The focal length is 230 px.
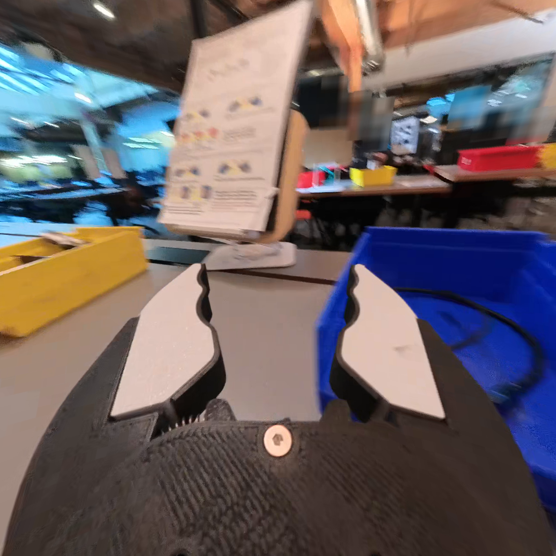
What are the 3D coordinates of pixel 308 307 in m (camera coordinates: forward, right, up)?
(0.372, 0.049, -0.046)

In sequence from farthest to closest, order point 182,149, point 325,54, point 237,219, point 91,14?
point 325,54, point 91,14, point 182,149, point 237,219

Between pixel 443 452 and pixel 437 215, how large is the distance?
2212 millimetres

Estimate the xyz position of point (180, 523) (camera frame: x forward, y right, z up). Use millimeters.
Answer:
(40, -17, -42)

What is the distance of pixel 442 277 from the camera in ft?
1.180

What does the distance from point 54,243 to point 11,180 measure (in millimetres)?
6310

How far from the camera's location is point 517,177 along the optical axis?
113.4 cm

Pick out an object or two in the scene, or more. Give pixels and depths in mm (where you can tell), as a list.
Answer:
- blue bin (451, 255): 345 mm
- black cable (512, 323)
- yellow bin (69, 276): 407 mm

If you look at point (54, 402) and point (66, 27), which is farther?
point (66, 27)

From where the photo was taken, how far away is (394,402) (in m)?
0.061

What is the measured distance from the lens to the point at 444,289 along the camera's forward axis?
36.4 centimetres

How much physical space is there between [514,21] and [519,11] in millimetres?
347

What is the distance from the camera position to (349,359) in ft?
0.237

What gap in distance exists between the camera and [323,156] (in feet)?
5.017

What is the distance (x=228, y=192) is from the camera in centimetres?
45.3

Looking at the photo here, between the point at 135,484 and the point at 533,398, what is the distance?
0.311 metres

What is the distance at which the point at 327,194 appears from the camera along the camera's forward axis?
4.981ft

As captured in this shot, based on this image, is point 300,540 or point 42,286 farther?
point 42,286
